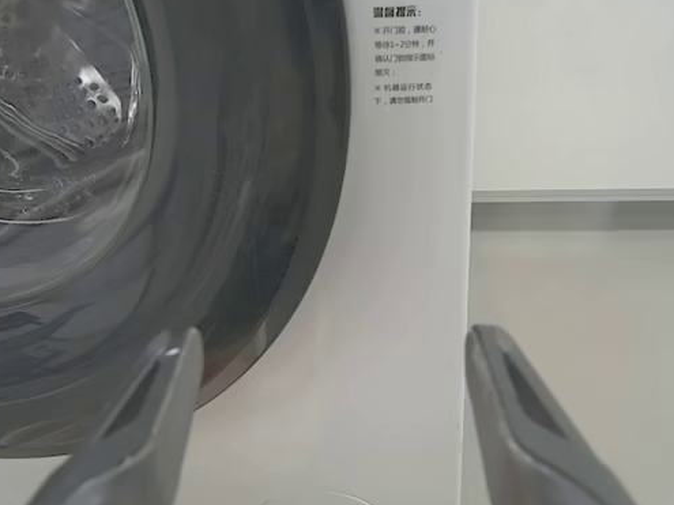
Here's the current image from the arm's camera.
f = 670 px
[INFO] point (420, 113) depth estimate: 368 mm
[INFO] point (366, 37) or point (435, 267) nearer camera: point (366, 37)
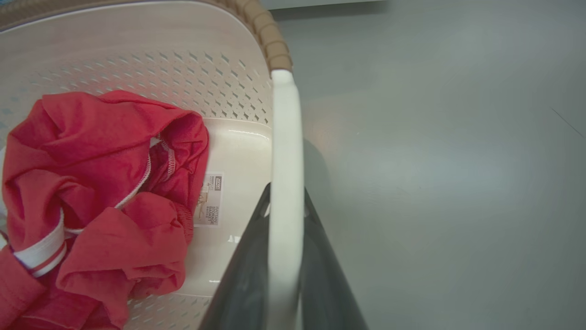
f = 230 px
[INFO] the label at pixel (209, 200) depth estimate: 217 mm
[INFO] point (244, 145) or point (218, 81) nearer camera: point (218, 81)
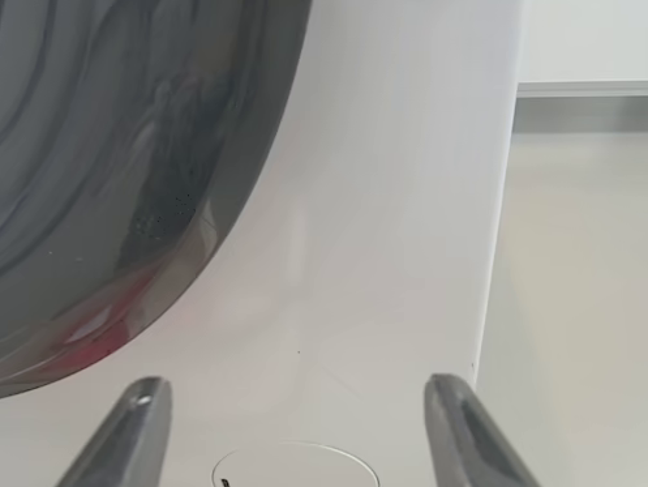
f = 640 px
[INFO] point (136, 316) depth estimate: 298 mm
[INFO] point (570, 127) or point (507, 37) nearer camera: point (507, 37)
